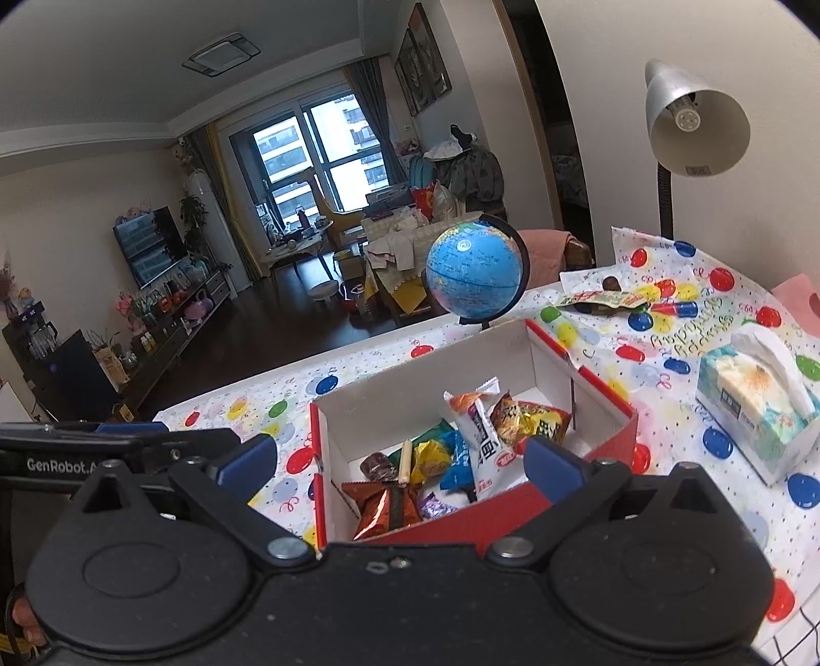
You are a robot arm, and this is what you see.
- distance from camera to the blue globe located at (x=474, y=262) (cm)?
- 47.4 centimetres
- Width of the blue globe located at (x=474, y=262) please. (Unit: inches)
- 5.2 inches
